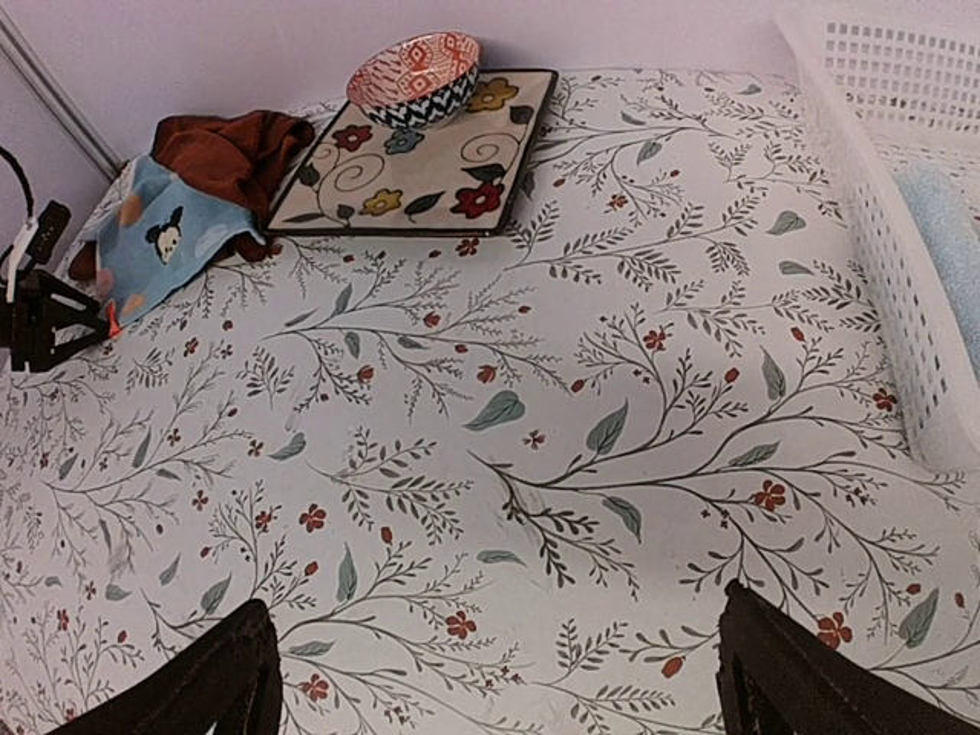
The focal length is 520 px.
Prompt: Which horizontal direction in the frame should the gripper slide to line up with the white plastic basket seen at (x=890, y=83)?
Response: right

Prompt: camera fixed. does the light blue towel seen at (x=934, y=199) move left or right to get centred horizontally?
Response: left

Prompt: Image-space vertical direction needed to move the light blue towel seen at (x=934, y=199) onto the white plastic basket seen at (x=890, y=83): up or down?
Response: up

